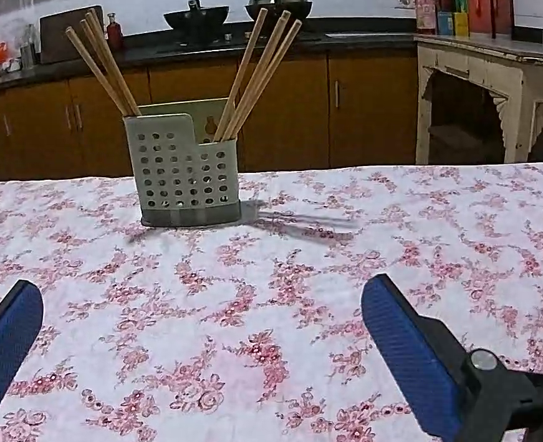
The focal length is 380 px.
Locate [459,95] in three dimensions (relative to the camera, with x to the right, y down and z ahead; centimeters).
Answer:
(84.8, -51.2, 149.0)

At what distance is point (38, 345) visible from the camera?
278 millimetres

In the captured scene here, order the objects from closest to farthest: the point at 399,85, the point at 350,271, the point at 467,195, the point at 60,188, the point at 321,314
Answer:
the point at 321,314
the point at 350,271
the point at 467,195
the point at 60,188
the point at 399,85

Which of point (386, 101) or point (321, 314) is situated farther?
point (386, 101)

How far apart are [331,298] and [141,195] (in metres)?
0.258

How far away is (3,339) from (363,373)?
9.87 inches

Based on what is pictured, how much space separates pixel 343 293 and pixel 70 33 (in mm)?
374

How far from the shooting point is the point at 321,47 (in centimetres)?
143.7

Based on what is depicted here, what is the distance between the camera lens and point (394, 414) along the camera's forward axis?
0.236m

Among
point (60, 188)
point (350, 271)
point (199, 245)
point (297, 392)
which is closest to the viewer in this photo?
point (297, 392)

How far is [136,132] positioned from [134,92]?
1.242 m

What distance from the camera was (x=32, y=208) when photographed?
51.2 centimetres

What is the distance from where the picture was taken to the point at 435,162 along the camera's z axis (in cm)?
144.1

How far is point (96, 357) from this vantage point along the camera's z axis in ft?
0.910

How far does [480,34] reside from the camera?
1.585 meters

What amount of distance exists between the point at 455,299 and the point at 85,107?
1.630m

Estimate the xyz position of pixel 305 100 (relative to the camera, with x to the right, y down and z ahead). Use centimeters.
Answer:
(14.9, -49.0, 154.0)

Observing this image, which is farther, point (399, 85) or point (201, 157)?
point (399, 85)

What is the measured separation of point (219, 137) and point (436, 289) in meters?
0.286

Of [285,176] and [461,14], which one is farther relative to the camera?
[461,14]

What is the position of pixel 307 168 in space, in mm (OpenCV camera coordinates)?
(162, -230, 1695)

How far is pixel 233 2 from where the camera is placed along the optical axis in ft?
5.914

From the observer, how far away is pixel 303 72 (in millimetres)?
1484
